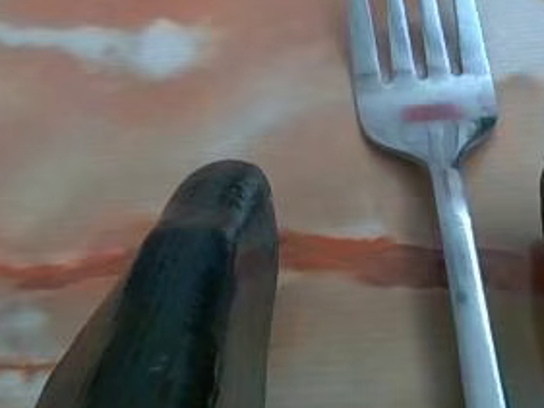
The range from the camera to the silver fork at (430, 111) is 12.8 cm.
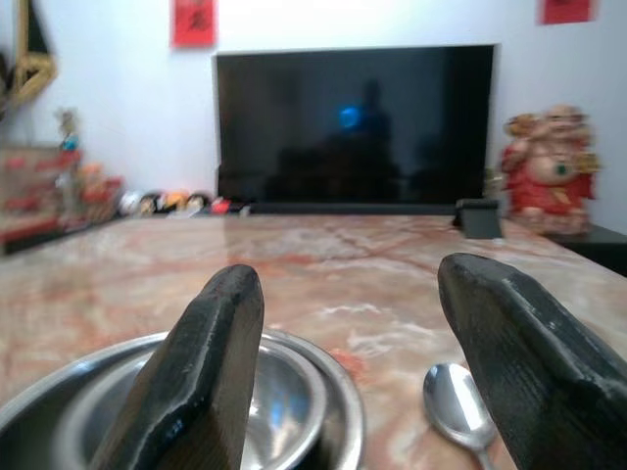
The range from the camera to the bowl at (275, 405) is 21.9 cm.
